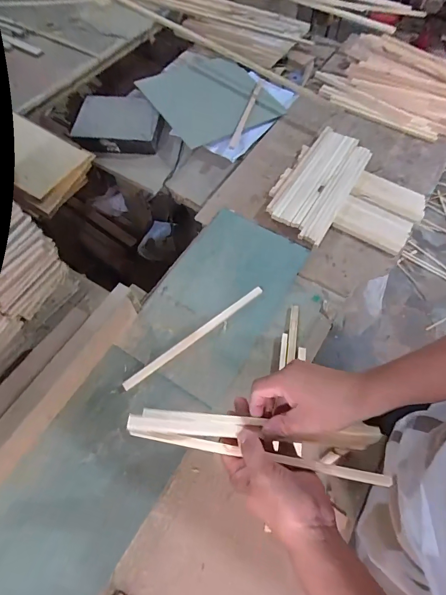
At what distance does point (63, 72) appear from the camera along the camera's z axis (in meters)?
0.98

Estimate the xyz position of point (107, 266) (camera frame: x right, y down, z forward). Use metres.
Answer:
(-0.406, -0.107, 1.230)

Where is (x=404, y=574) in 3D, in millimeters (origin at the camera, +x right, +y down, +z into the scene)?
(186, 284, 358)

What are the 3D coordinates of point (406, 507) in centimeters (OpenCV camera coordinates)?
(19.9, 22.9, 38.0)

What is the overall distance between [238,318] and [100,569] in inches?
16.53

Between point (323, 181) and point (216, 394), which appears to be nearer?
point (216, 394)

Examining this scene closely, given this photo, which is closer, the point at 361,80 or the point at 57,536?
the point at 57,536

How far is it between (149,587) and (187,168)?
0.82 meters

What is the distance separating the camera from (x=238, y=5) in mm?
1090

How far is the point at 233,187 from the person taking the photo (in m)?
0.80

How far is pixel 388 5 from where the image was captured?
3.542 ft

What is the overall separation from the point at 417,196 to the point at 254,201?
354 mm

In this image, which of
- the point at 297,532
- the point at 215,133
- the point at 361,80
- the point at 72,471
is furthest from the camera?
the point at 215,133

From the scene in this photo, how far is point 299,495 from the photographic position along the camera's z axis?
34.2 centimetres

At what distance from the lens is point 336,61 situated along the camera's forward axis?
3.353ft

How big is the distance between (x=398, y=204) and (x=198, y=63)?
2.407ft

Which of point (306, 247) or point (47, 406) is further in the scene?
point (306, 247)

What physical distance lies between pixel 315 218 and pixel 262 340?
11.37 inches

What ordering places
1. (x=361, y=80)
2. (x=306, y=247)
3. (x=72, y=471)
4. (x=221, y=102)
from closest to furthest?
(x=72, y=471), (x=306, y=247), (x=361, y=80), (x=221, y=102)

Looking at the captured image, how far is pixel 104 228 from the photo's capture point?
1325 mm

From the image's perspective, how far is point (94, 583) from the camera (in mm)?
472

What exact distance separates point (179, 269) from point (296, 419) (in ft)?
1.23

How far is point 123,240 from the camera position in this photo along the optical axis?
4.308 ft
